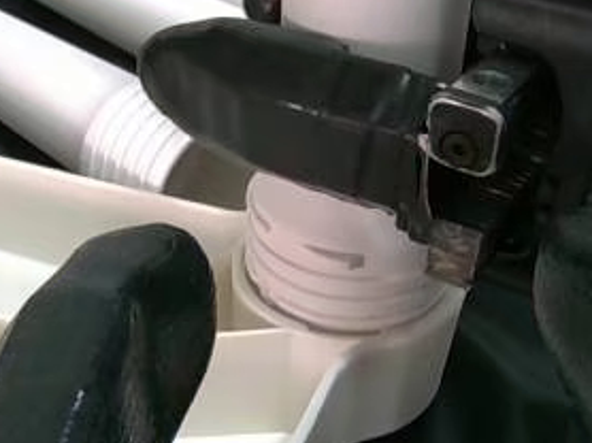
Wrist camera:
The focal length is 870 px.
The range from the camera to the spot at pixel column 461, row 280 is 14.2 cm.
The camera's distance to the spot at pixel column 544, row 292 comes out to 10.0 cm.
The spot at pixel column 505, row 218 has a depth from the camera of 13.2 cm.
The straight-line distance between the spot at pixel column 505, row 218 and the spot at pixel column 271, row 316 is 6.1 cm.
